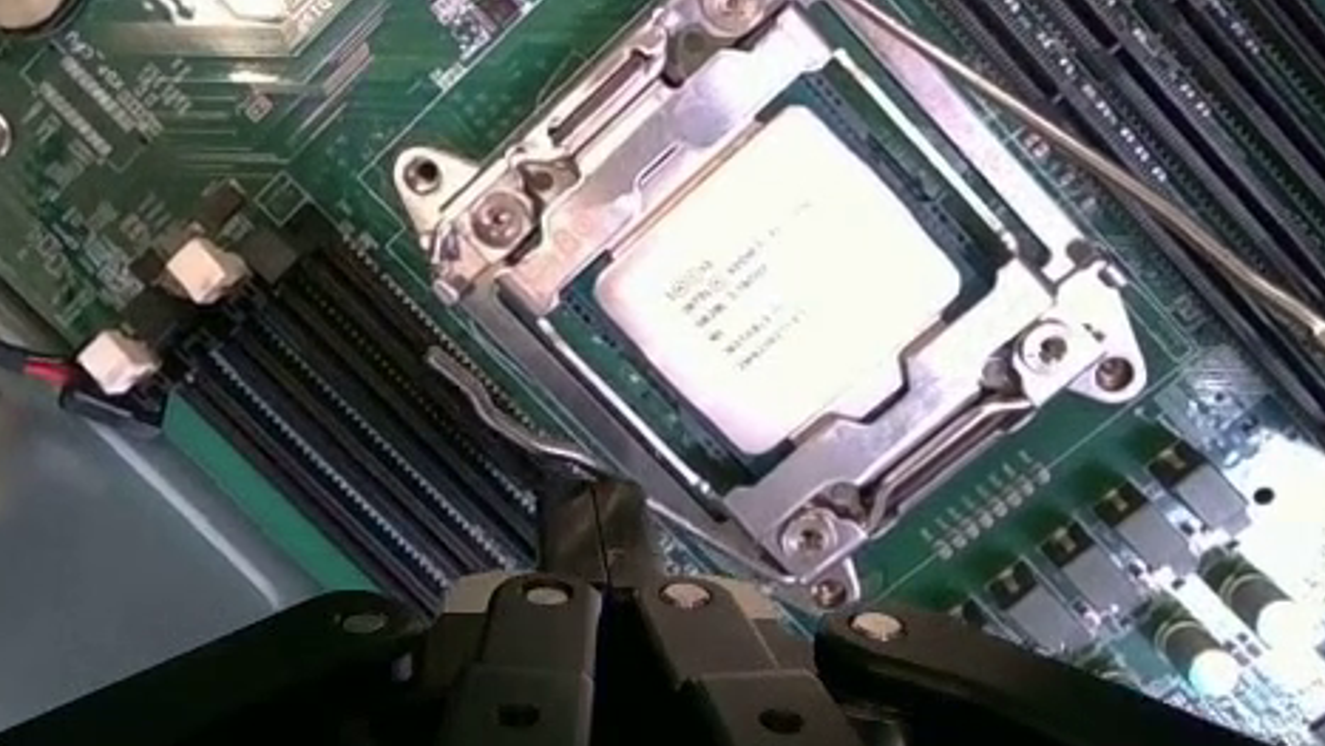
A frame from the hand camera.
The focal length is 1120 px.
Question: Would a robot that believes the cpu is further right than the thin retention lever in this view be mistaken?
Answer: Yes

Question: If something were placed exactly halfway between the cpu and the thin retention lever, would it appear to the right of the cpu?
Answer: Yes

